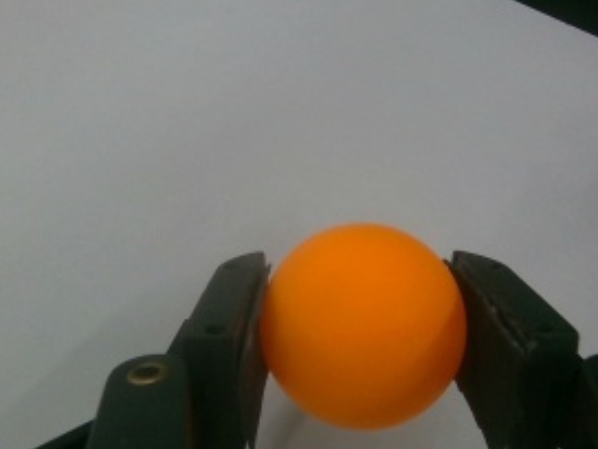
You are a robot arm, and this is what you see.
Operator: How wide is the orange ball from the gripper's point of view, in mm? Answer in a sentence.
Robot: Measured across, the orange ball comes to 33 millimeters.
